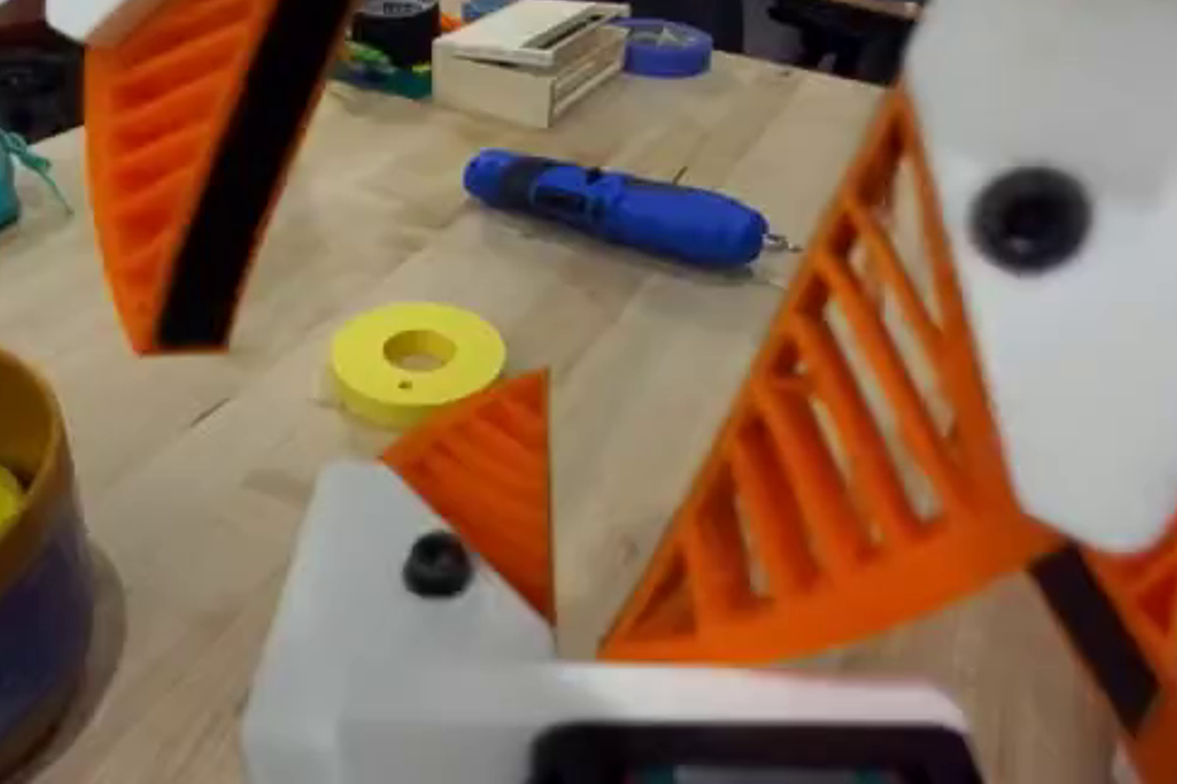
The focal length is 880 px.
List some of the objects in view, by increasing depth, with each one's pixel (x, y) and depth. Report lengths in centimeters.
- yellow ring: [391, 365], 43.7 cm
- blue electric screwdriver: [703, 227], 54.6 cm
- blue tape roll: [654, 47], 86.2 cm

